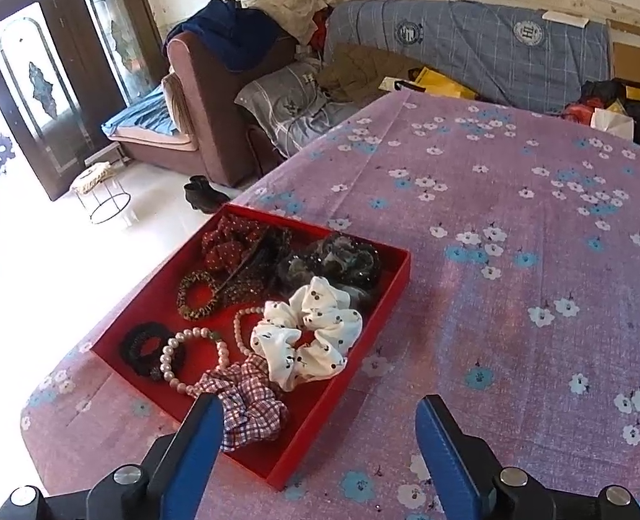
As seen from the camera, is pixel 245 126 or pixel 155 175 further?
pixel 155 175

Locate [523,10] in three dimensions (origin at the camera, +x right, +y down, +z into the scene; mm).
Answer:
(883, -1128, 1232)

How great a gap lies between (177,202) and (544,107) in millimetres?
2011

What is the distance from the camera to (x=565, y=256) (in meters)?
0.356

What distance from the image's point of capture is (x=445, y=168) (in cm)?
51.0

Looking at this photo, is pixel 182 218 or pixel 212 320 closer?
pixel 212 320

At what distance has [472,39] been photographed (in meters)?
1.376

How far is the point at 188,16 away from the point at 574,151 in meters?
3.409

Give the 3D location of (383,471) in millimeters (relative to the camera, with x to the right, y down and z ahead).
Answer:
(46, 151, 240)

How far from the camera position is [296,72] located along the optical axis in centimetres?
181.9

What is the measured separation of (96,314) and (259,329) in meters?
1.694

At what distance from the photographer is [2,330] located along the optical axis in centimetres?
168.8

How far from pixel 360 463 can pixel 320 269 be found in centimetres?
16.7

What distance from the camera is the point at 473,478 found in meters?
0.068

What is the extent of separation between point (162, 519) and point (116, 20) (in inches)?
157.50

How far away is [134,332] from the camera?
362mm

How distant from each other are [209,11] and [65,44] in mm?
2051

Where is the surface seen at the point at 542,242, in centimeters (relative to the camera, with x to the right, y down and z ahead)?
(25.0, -2.5, 37.7)

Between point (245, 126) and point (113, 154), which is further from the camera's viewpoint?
point (113, 154)

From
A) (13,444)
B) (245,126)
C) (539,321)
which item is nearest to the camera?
(539,321)

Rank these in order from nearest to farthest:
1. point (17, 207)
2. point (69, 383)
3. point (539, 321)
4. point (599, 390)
point (599, 390) → point (539, 321) → point (69, 383) → point (17, 207)

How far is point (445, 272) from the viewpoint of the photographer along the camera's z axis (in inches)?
14.45
